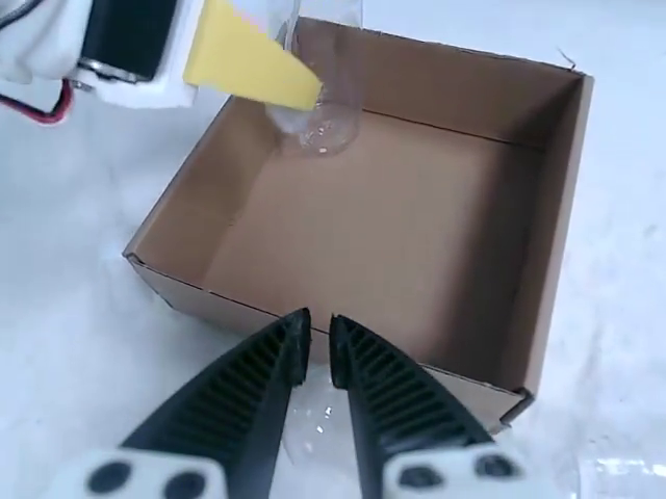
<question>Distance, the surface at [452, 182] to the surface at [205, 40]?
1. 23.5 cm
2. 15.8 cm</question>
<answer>2</answer>
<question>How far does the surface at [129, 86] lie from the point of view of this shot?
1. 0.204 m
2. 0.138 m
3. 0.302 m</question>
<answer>2</answer>
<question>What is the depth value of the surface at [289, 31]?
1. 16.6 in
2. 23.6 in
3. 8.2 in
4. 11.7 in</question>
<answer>3</answer>
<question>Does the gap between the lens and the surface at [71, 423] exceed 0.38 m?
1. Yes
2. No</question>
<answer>2</answer>
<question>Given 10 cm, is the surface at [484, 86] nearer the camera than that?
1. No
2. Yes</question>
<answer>1</answer>
